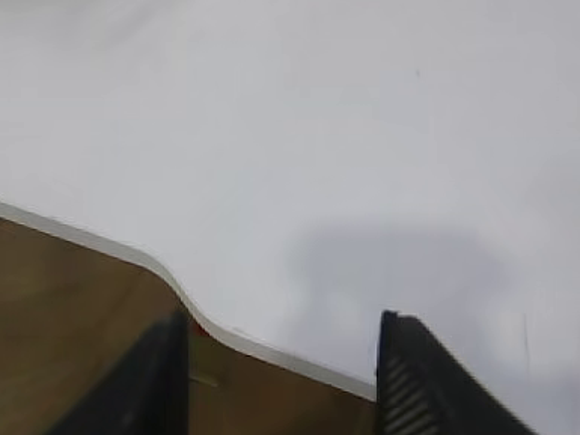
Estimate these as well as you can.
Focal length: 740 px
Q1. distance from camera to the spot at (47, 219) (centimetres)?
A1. ~37.9 cm

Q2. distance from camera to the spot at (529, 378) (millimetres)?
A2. ~333 mm

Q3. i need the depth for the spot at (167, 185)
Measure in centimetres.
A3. ~39.2 cm

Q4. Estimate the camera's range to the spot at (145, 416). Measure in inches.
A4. ~3.5 in

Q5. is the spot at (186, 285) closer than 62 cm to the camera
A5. yes

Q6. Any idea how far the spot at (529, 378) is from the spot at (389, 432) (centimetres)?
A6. ~24.4 cm

